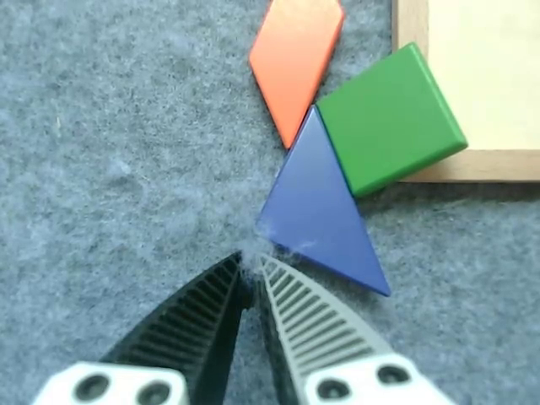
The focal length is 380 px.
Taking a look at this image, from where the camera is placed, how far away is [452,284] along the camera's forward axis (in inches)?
4.99

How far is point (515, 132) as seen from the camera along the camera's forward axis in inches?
4.91

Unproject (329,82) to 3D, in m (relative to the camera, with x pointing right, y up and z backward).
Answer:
(0.021, 0.042, -0.133)

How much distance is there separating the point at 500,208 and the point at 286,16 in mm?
95

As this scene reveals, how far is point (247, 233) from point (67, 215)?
2.59 inches

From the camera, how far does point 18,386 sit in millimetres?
136

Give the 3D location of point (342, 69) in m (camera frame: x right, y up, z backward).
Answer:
(0.026, 0.047, -0.133)

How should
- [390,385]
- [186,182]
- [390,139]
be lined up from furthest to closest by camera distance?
[186,182] → [390,139] → [390,385]

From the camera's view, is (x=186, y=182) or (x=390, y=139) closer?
(x=390, y=139)

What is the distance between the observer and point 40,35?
14.3cm

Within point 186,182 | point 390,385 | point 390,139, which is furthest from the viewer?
point 186,182

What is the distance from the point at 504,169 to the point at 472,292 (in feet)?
0.14

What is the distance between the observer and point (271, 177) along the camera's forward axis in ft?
0.44

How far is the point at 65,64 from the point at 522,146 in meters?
0.16

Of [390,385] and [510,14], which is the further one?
[510,14]

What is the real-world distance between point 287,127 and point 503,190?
0.245 feet

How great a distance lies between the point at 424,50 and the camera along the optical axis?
0.407 feet

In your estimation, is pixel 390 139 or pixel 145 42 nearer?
pixel 390 139

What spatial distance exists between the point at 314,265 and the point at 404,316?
3.4cm

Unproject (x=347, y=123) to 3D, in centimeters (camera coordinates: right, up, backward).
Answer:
(2.5, 2.5, -12.1)

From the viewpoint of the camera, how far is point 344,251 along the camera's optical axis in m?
0.12

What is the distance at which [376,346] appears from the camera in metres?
0.08

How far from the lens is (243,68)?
13.6cm
